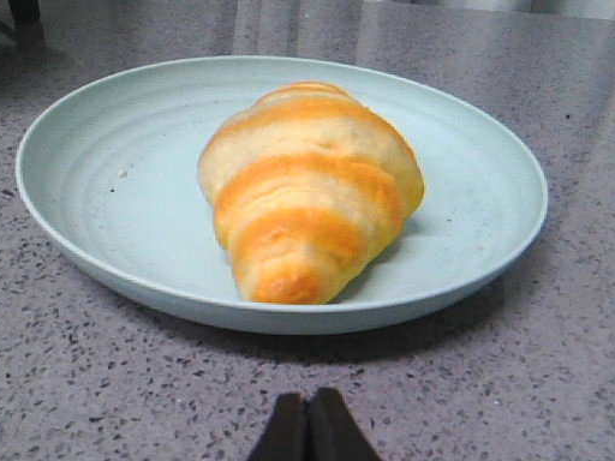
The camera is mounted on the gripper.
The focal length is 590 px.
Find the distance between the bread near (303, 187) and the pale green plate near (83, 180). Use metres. Roughly 0.103m.
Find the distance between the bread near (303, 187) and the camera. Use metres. Roughly 0.188m.
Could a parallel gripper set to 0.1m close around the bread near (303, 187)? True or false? True.
